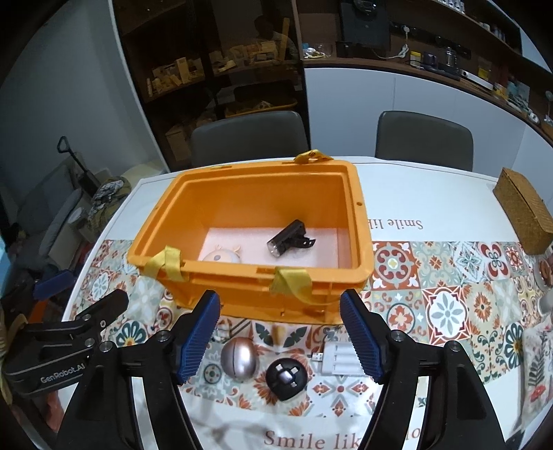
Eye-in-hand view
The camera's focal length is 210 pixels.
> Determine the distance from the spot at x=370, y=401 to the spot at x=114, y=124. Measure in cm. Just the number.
203.5
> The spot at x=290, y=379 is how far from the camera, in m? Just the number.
0.224
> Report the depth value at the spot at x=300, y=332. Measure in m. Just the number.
0.289
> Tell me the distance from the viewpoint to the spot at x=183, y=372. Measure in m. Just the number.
0.065
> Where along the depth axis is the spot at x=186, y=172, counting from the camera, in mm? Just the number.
343
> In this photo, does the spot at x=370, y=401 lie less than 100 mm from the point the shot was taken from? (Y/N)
N
